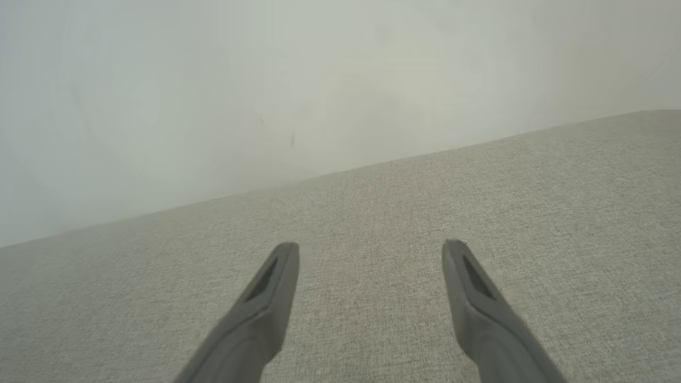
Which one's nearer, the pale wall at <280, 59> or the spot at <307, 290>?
Should be the spot at <307, 290>.
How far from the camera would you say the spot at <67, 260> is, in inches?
It's about 13.7 inches away.
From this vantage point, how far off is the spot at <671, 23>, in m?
It's about 0.412 metres away.
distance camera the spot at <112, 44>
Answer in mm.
That's 513 millimetres.
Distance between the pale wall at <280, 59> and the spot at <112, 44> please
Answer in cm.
Around 21.6 centimetres.
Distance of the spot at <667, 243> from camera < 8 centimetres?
no
